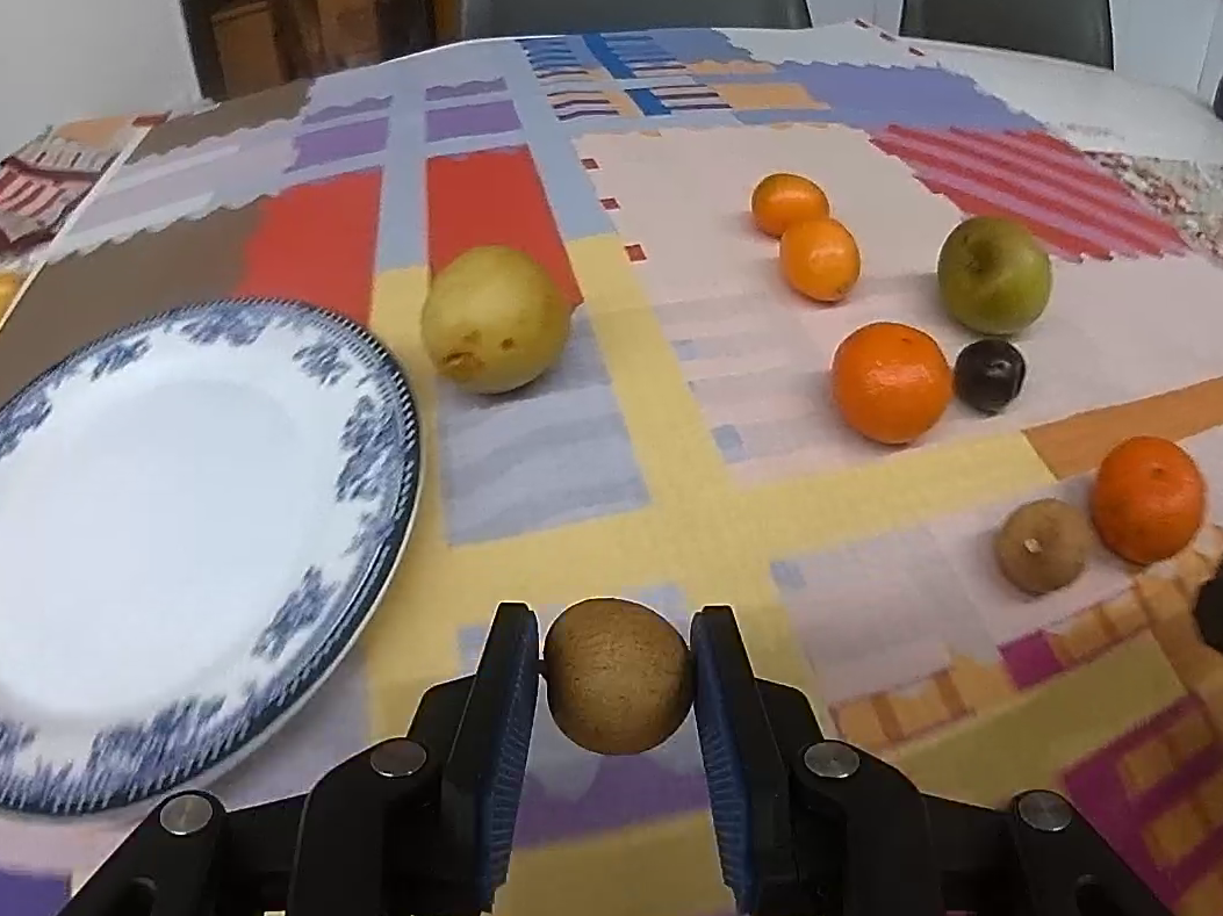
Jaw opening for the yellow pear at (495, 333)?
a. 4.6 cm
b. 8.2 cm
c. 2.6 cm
a
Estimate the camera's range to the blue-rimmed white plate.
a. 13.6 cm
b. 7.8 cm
a
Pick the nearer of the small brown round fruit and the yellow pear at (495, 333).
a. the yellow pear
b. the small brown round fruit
b
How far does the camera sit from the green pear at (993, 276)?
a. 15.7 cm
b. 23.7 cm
b
